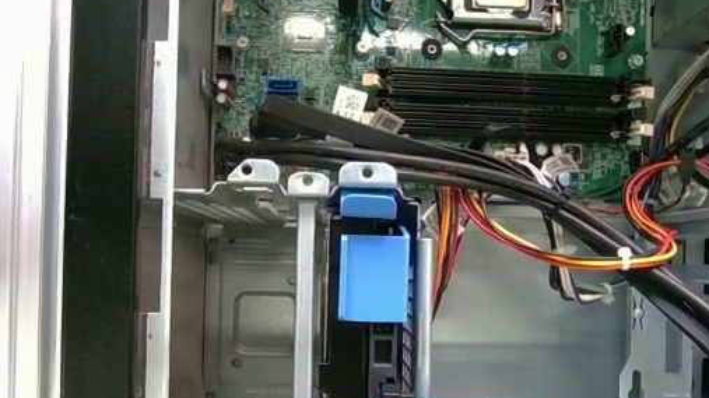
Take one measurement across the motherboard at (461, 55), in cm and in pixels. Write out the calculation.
True size ≈ 24.3 cm
Edge pixels: (217, 55), (645, 55)
Size in pixels = 645 - 217 = 428 px
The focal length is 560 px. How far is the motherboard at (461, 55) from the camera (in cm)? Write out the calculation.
Distance = focal length · true size / size in pixels = 560 · 24.3 / 428 = 31.8 cm
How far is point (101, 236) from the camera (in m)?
0.146
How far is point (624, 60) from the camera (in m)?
0.317
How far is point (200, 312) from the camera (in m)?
0.303
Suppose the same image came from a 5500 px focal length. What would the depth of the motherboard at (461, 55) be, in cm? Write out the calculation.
Distance = focal length · true size / size in pixels = 5500 · 24.3 / 428 = 312.3 cm
